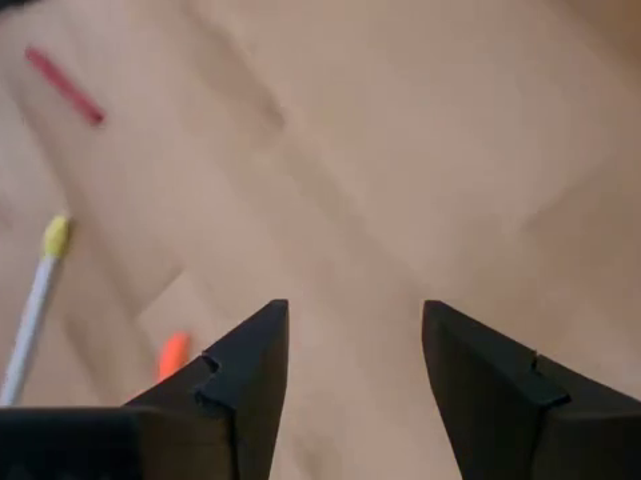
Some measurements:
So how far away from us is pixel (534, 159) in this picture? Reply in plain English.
Pixel (534, 159) appears at a camera distance of 16.6 centimeters.

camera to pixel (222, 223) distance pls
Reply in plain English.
The distance from the camera to pixel (222, 223) is 21.8 centimeters.

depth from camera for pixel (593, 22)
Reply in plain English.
The range from the camera to pixel (593, 22) is 16.2 centimeters.

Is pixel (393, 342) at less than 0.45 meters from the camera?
Yes

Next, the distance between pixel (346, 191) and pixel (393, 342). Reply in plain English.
The estimated distance from pixel (393, 342) to pixel (346, 191) is 6.8 centimeters.

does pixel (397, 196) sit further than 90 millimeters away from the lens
Yes

